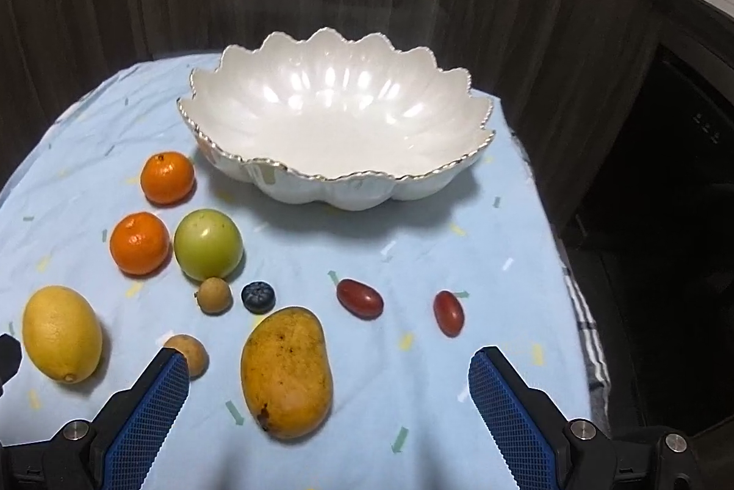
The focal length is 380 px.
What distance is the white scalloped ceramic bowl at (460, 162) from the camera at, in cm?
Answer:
24.5 cm or so.
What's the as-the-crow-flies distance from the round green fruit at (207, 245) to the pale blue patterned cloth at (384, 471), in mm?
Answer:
Somewhere around 173 mm.
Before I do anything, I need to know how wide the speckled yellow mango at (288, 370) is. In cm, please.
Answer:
Looks like 4.8 cm.
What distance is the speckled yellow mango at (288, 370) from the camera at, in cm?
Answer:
Close to 18.2 cm.
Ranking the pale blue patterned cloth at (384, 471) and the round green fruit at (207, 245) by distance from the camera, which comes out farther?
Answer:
The round green fruit is further.
